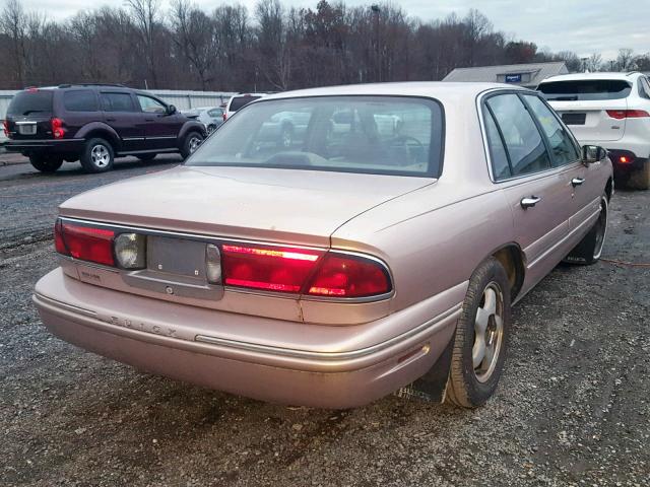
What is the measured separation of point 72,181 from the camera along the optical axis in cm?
1093

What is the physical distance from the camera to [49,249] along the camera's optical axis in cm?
571

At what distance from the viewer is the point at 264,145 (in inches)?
125

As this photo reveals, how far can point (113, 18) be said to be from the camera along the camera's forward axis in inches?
2830

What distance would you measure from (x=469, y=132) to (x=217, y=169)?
4.15ft

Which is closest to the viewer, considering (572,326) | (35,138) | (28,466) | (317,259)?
(317,259)

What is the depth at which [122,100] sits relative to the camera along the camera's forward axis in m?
12.9

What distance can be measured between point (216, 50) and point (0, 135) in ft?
199

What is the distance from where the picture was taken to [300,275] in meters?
2.01

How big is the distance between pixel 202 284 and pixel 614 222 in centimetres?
595

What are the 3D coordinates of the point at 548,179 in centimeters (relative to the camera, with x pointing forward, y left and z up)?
(344, -132, 38)

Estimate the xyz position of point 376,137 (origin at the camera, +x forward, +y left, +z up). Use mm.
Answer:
(2922, -256, 531)

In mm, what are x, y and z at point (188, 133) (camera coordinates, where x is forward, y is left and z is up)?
(14500, 3388, 2733)

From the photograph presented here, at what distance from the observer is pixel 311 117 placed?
3.19m

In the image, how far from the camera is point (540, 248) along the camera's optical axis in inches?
130

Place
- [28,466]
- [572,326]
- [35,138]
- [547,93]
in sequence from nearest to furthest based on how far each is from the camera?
[28,466] < [572,326] < [547,93] < [35,138]

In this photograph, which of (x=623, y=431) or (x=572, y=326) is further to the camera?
(x=572, y=326)

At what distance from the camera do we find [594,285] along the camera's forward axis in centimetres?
448

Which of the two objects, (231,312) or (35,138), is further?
(35,138)

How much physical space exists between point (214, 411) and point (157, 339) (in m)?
0.73

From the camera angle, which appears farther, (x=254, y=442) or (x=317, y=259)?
(x=254, y=442)

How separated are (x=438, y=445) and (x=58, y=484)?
1.52 metres

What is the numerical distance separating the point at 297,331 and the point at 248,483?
688 mm
